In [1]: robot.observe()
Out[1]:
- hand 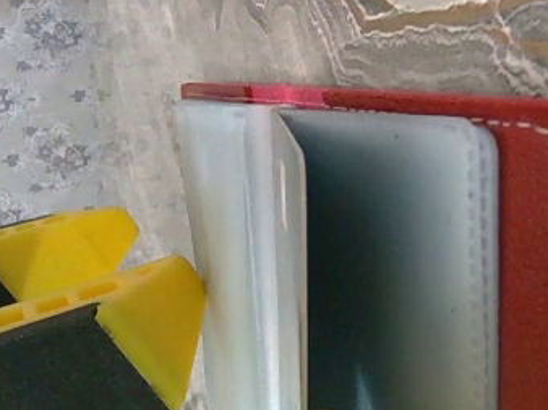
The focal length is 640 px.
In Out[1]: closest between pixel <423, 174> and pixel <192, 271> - Pixel <423, 174>.
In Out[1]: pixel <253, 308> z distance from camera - 152 mm.
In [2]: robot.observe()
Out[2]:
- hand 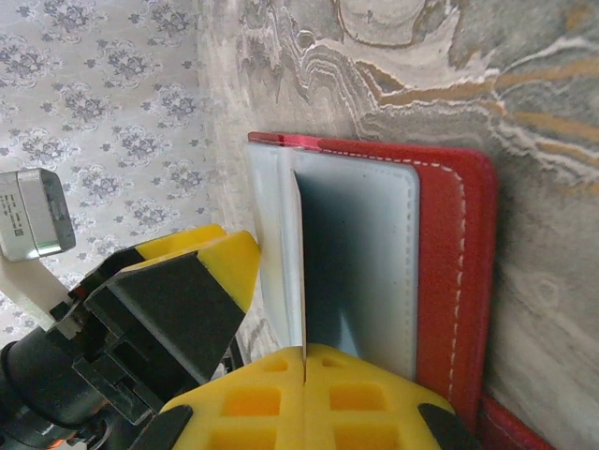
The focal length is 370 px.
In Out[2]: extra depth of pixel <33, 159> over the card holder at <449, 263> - 460 mm.
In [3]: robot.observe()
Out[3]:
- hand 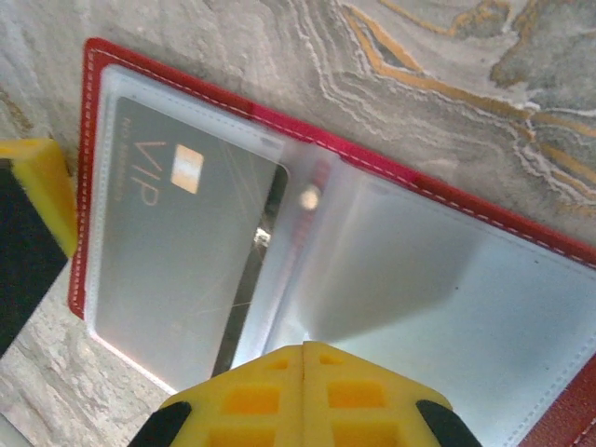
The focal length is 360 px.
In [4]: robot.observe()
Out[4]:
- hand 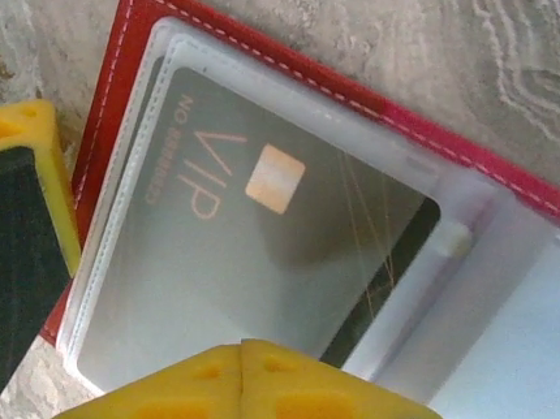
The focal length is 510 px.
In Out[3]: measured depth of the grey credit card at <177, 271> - 119 mm.
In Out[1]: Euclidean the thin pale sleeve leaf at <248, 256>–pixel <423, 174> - 78 mm.
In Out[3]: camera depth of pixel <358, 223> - 89 mm.
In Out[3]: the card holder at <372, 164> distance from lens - 84 mm.
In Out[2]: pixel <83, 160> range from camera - 544 mm.
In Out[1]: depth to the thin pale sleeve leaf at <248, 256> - 150 mm.
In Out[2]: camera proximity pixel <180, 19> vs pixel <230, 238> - Pixel <230, 238>.
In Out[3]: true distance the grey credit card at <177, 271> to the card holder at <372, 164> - 73 mm.
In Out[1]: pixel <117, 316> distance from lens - 153 mm.
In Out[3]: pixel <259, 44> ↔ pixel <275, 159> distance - 28 mm.
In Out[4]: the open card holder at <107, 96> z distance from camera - 115 mm.
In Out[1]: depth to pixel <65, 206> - 637 mm.
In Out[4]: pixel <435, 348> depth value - 96 mm.
